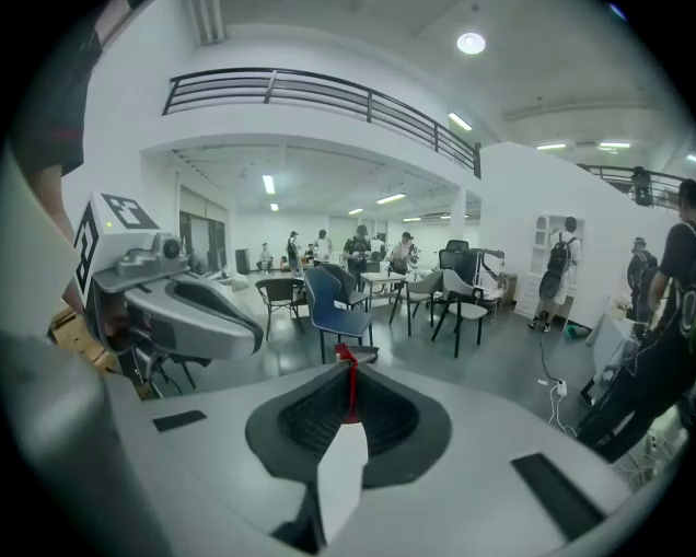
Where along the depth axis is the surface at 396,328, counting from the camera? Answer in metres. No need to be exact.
2.04 m
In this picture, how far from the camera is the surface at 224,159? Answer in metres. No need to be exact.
2.30 m
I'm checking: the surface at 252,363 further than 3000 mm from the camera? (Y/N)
N
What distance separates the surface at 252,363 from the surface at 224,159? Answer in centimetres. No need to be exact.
349 cm
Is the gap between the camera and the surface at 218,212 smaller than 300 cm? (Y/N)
N
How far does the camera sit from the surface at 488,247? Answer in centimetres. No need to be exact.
326 cm
